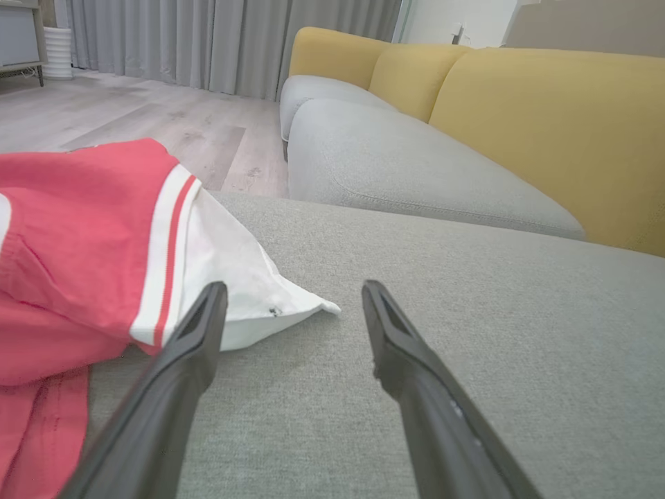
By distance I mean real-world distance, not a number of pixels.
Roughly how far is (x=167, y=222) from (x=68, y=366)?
7.8 cm

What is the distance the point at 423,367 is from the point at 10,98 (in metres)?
2.723

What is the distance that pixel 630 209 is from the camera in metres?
0.718

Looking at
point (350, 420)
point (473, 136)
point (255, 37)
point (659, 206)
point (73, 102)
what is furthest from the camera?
point (255, 37)

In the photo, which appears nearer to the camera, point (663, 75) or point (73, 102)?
point (663, 75)

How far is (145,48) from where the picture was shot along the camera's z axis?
3022mm

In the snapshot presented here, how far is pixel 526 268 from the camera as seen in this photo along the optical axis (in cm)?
36.1

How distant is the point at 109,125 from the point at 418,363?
84.55 inches

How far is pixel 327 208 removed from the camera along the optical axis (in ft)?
1.340

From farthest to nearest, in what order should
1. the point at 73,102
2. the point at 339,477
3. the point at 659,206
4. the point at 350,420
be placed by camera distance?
the point at 73,102 → the point at 659,206 → the point at 350,420 → the point at 339,477

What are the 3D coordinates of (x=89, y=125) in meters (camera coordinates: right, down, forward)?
(-1.261, -0.649, 1.630)

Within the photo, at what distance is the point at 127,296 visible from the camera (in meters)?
0.136

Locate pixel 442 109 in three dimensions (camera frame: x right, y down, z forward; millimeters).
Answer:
(467, -595, 1524)

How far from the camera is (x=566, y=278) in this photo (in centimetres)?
36.3

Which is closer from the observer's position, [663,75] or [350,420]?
[350,420]

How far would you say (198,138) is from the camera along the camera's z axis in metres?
1.831

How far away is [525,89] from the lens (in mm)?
1069

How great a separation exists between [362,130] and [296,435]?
0.893 meters

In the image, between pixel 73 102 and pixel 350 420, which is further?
pixel 73 102

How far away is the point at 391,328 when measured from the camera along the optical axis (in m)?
0.087

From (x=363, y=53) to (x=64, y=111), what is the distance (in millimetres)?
2022

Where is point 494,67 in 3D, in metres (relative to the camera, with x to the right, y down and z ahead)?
(0.553, -0.625, 1.240)

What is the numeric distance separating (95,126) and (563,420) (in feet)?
6.927
